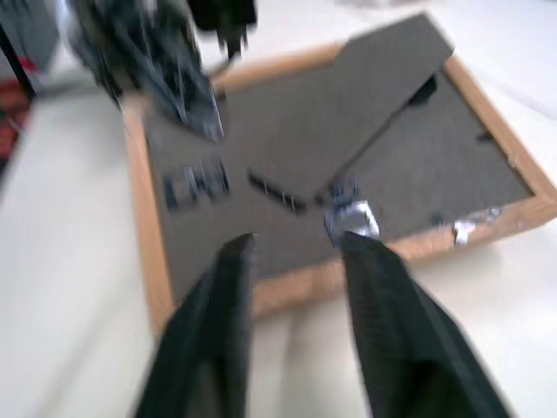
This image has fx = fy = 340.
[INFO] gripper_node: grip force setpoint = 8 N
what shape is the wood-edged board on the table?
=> Rectangular
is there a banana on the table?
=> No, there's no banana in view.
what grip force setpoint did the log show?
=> 8 N
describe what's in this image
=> A wood-framed dark grey board with small dark parts and a strip on it sits on a white surface, with two black gripper fingers in the foreground and a blurry dark object at upper left.
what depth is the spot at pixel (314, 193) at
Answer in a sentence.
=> The z-distance from the camera to the spot at pixel (314, 193) is 6.1 inches.
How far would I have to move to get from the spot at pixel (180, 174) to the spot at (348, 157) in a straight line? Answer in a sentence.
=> A string stretched from the spot at pixel (180, 174) to the spot at (348, 157) would measure 3.2 inches.
